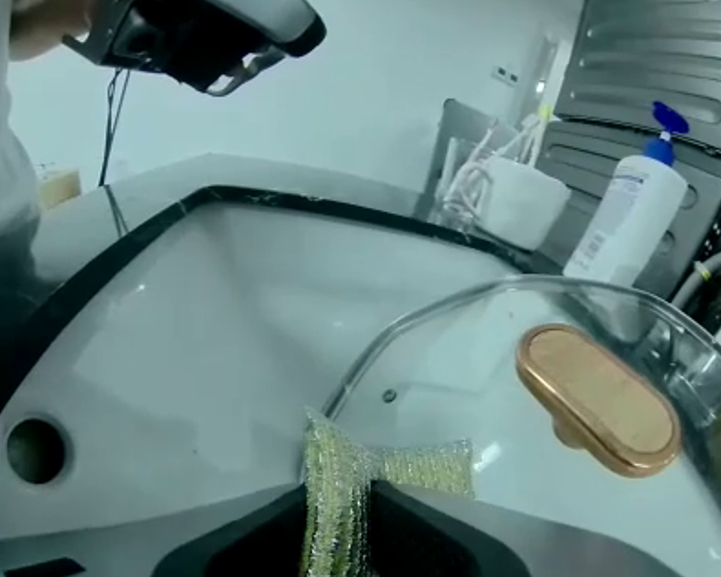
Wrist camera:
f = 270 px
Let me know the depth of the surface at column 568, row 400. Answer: The depth is 8.0 centimetres.
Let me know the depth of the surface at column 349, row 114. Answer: The depth is 177.3 centimetres.
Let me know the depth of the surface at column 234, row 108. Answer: The depth is 164.0 centimetres.
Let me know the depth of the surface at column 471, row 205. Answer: The depth is 33.5 centimetres.
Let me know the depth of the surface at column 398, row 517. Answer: The depth is 6.9 centimetres.
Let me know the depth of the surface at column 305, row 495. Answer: The depth is 8.0 centimetres.
